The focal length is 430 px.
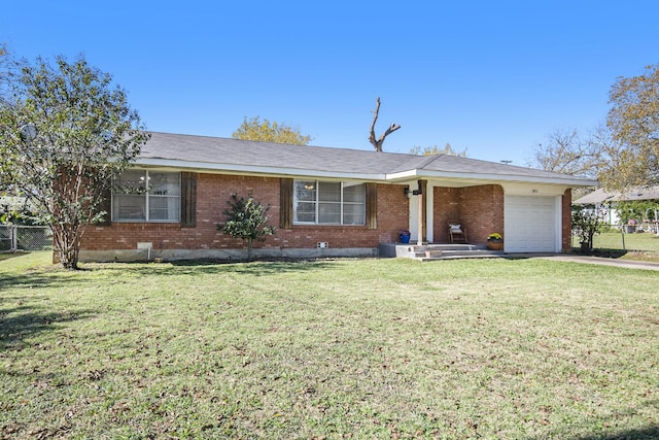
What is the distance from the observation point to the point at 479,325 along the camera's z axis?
5.18 meters

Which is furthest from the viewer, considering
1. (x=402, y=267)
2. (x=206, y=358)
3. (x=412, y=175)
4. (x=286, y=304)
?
(x=412, y=175)

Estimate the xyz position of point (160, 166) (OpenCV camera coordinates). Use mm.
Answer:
(-4667, -1475, 11812)

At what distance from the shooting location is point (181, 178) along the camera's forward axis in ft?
40.8

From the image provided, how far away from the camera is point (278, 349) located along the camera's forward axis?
414cm

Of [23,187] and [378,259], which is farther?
[378,259]

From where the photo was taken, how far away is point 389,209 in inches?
591

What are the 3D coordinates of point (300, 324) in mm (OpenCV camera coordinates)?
(-350, 1240, 5113)

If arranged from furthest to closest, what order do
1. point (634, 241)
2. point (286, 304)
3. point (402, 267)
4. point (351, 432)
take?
point (634, 241), point (402, 267), point (286, 304), point (351, 432)

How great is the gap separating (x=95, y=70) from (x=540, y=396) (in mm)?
10476

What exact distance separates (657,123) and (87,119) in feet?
55.0

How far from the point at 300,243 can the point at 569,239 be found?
33.3 feet

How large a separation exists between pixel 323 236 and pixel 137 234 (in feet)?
18.4

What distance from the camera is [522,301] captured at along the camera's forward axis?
6.70 meters

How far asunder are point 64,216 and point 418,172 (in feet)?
31.0

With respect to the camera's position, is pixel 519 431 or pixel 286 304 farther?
pixel 286 304

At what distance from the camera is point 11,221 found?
1449 centimetres

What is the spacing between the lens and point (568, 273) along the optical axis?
33.1 ft

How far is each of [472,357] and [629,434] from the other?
149 cm

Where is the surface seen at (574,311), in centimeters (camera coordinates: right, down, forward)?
(340, 128, 597)

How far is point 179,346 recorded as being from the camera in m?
4.20

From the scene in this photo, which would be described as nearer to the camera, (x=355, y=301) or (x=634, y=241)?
(x=355, y=301)

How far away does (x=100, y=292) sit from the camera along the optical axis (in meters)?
7.03
